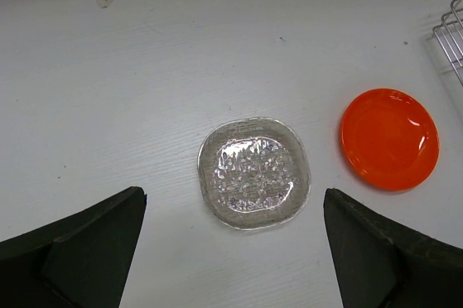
If something struck the orange plate at (388, 134) on its right as seen in the photo, would the orange plate at (388, 134) move toward the middle or the edge of the frame? -> The middle
Panning which way, right or left, would bring the orange plate at (388, 134) through the centre of the view before it exits? -> Right
